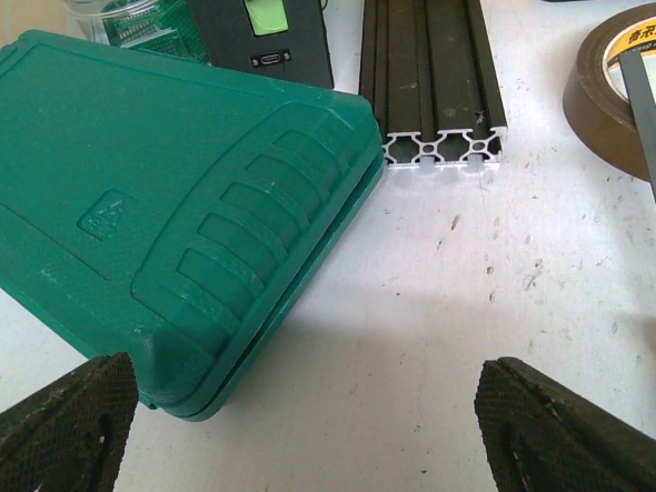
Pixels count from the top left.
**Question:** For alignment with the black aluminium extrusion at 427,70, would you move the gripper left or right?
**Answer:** Easy: right.

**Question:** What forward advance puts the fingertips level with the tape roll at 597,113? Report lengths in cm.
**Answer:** That'd be 9.9 cm.

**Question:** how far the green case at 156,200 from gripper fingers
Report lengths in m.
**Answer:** Around 0.080 m to the green case at 156,200.

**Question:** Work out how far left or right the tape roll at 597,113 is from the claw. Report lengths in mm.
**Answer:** It's 111 mm to the right.

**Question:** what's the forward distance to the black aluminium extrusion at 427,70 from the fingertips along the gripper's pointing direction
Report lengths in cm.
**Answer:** 13.9 cm along the approach axis.

